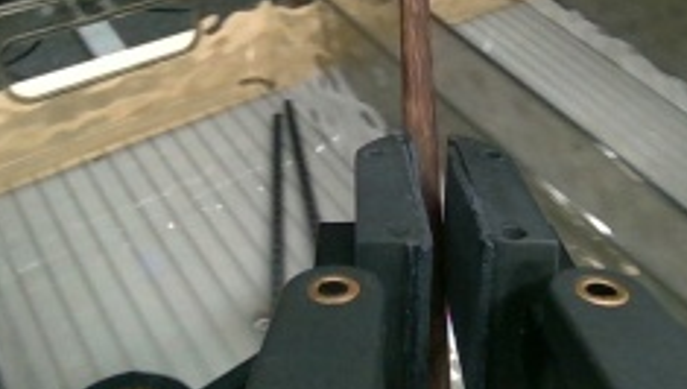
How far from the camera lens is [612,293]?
7.1cm

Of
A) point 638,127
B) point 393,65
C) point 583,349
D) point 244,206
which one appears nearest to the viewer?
point 583,349

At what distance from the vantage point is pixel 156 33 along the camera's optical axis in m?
0.28

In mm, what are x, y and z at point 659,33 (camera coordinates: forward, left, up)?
(338, -176, 89)

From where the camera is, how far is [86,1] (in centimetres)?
25.0

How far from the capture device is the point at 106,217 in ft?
0.88

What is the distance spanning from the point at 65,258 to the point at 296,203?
3.68 inches

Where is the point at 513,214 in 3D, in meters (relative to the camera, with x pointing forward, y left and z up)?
(0.082, -0.022, -0.003)

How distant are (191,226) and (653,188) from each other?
175mm

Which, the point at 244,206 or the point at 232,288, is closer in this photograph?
the point at 232,288

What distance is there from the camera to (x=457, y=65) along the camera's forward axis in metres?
0.25

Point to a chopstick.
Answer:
[416, 45]

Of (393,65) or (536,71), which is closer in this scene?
(393,65)

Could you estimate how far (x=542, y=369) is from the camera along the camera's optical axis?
0.08 meters

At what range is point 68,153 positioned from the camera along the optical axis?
284mm

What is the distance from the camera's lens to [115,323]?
9.32 inches

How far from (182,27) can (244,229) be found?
96 mm

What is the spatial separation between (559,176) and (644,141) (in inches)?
4.90
